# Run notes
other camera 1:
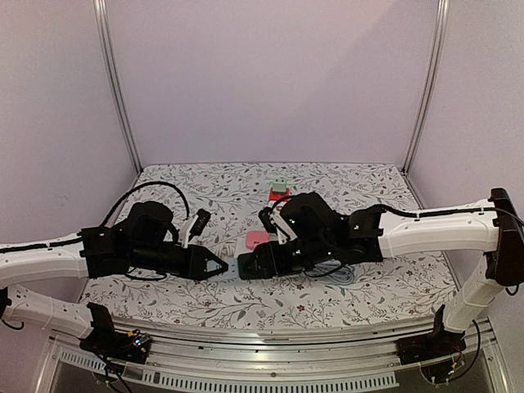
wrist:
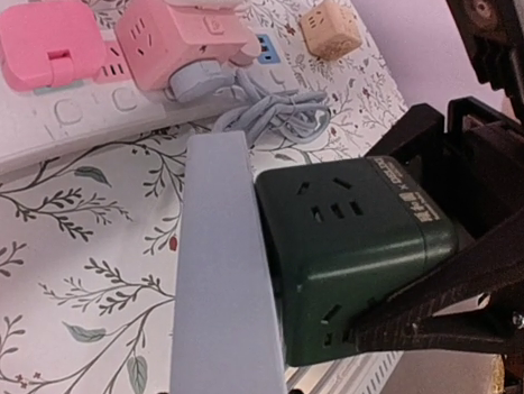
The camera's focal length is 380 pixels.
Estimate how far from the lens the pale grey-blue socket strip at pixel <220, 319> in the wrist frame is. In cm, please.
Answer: 9.0
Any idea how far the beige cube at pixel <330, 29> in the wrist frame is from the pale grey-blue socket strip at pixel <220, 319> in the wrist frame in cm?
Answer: 43.4
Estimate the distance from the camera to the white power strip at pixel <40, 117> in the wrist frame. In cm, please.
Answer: 19.2
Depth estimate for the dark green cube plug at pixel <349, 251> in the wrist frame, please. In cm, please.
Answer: 10.2
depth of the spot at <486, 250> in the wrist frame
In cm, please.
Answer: 10.1
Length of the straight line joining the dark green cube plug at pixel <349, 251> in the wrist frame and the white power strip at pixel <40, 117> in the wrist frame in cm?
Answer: 18.6
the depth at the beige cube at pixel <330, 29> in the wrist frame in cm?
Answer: 44.1
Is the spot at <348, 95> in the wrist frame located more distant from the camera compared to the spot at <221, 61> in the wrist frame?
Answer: Yep
